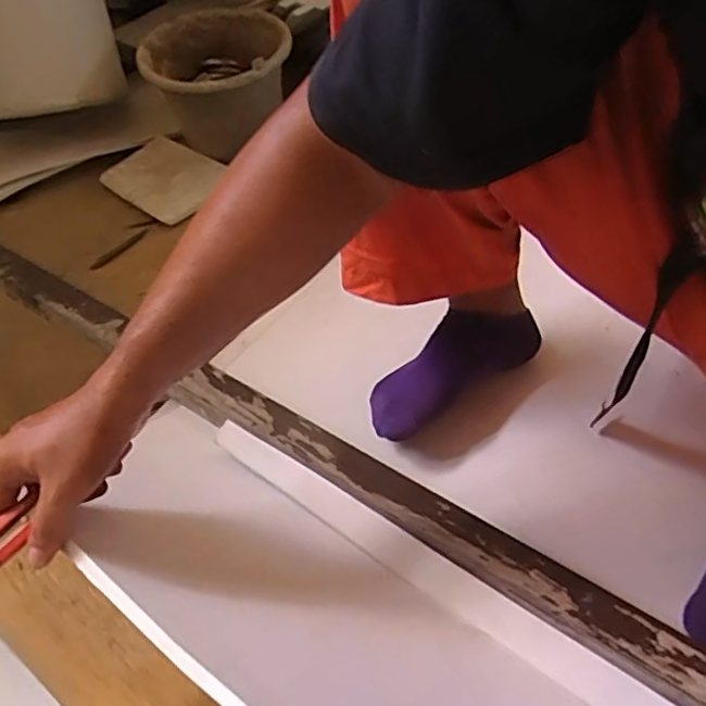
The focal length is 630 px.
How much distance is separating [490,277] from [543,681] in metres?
0.364

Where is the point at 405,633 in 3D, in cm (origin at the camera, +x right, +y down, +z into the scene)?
(4.3, 23.0, 51.6)

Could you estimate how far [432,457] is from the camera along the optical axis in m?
0.671

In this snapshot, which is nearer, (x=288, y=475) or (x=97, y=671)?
(x=97, y=671)

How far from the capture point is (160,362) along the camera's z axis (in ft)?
1.428

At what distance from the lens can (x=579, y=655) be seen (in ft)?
1.695

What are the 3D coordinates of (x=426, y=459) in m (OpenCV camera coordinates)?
(0.078, 0.114, 0.669)

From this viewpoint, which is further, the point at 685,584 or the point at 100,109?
the point at 100,109

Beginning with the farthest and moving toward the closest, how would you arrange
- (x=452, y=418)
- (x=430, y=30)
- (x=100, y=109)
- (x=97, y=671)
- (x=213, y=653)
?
1. (x=100, y=109)
2. (x=452, y=418)
3. (x=97, y=671)
4. (x=213, y=653)
5. (x=430, y=30)

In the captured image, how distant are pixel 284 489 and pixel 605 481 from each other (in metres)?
0.324

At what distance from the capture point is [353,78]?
13.40 inches

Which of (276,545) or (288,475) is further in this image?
(288,475)

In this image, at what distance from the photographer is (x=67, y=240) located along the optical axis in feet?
3.462

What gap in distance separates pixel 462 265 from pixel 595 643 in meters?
0.354

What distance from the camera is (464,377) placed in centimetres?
68.8

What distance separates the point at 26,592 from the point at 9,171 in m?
0.872

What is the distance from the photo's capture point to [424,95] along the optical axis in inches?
12.20

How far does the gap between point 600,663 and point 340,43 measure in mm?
500

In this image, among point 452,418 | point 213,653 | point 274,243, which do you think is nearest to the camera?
point 274,243

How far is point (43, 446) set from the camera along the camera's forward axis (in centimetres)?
43.3

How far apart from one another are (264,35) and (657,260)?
942mm

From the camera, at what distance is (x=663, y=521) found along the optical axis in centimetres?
59.6

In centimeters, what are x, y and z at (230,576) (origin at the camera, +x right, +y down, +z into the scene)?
(-10.1, 18.5, 52.1)
